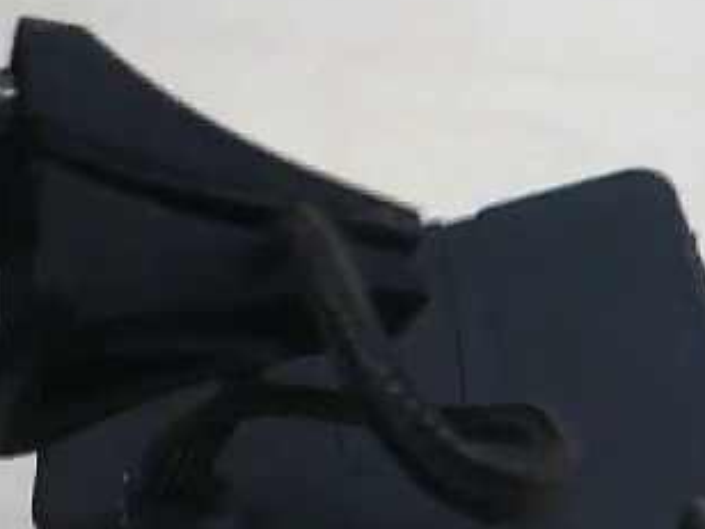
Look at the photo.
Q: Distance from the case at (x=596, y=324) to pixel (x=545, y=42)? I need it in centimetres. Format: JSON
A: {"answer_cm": 21}
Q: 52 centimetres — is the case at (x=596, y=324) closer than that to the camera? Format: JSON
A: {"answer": true}
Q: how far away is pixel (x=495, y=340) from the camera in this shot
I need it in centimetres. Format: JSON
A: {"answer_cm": 34}
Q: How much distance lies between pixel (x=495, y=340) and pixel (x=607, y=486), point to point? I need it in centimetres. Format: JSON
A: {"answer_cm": 6}
